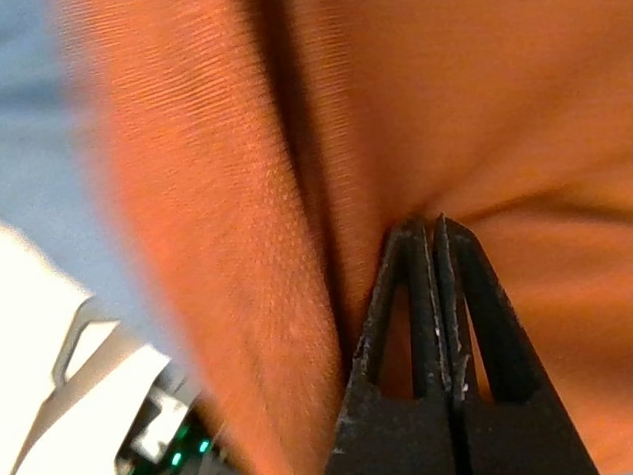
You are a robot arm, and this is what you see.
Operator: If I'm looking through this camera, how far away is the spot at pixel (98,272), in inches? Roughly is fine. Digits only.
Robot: 9
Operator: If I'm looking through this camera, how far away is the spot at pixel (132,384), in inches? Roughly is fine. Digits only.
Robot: 26
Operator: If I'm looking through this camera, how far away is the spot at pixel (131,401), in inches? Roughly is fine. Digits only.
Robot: 26
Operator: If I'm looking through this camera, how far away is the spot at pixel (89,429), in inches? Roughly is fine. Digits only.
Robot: 27
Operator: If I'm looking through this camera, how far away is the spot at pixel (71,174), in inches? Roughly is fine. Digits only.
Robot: 8
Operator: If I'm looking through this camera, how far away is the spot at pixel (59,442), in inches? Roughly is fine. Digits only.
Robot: 28
